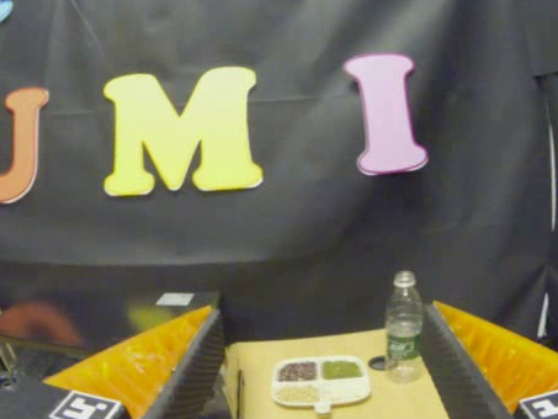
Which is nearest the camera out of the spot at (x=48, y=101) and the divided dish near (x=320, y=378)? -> The divided dish near (x=320, y=378).
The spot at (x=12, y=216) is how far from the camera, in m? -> 0.762m.
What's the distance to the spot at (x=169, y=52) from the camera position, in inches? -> 32.6in.
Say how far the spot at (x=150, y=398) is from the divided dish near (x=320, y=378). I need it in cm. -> 59.0cm.
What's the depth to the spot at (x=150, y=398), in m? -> 0.094m.
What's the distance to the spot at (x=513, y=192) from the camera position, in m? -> 0.847m.
